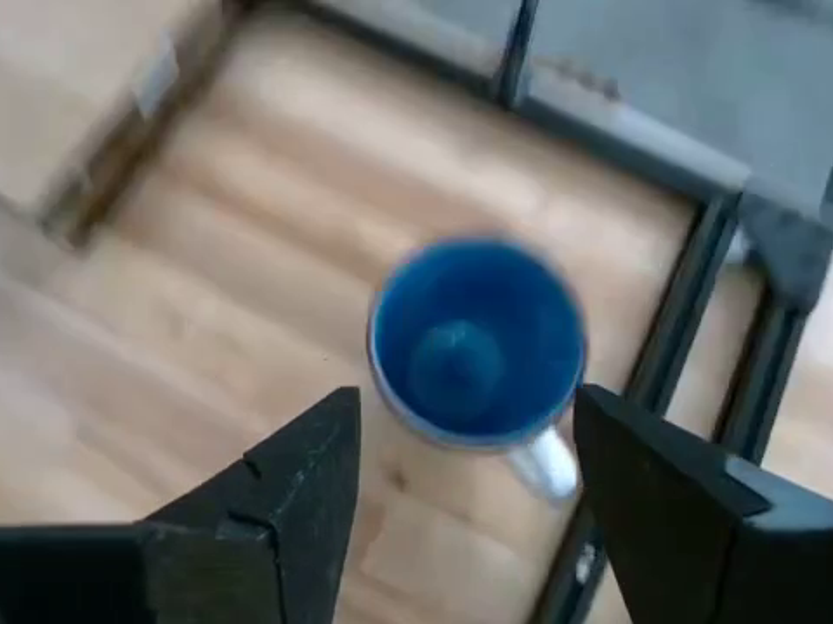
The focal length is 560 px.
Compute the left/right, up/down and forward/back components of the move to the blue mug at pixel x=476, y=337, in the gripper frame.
19 mm right, 67 mm down, 192 mm forward
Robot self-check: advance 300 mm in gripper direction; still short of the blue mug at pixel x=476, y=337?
no
